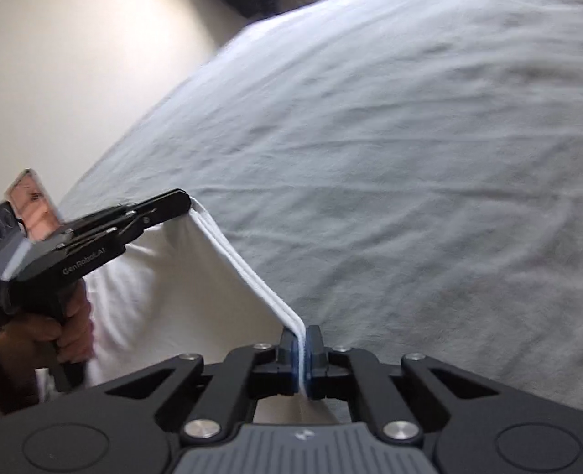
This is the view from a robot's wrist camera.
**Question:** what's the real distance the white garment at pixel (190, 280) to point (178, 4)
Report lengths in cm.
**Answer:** Around 241.9 centimeters.

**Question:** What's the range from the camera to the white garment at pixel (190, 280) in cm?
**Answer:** 24.2 centimeters, roughly.

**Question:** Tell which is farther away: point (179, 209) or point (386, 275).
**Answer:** Probably point (179, 209).

